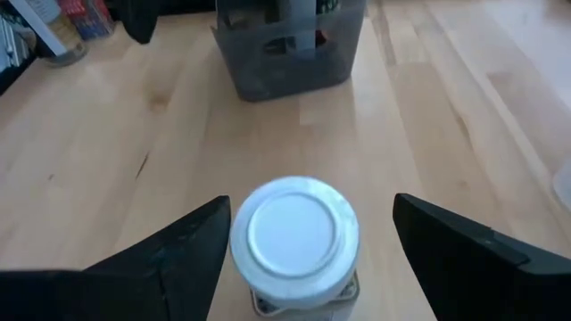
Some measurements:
The straight-line distance between the gripper tips and the white cap seen at x=294, y=234 is 1.4 cm.
You point straight at the grey bin seen at x=270, y=75 after moving 2.5 cm left and 3.5 cm up.
The scene depth at the grey bin seen at x=270, y=75 is 27.3 cm.
